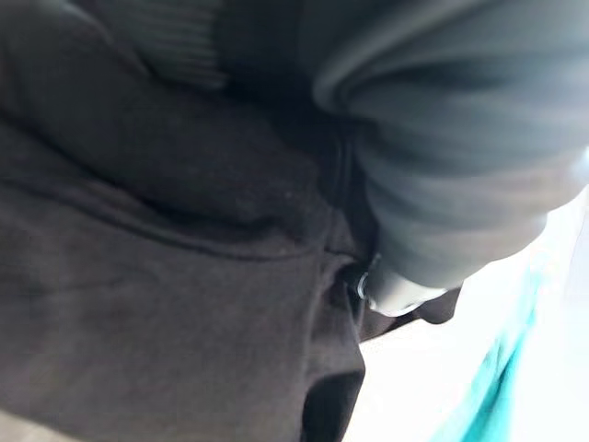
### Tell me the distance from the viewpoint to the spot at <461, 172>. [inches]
Maybe 2.4 in.

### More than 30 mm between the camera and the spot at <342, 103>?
yes

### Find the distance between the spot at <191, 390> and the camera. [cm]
8.3 cm, roughly.

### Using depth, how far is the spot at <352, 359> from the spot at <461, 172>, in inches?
My estimate is 3.1 in.

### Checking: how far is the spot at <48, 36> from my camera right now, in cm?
Depth: 6.8 cm.

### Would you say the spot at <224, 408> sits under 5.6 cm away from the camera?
no

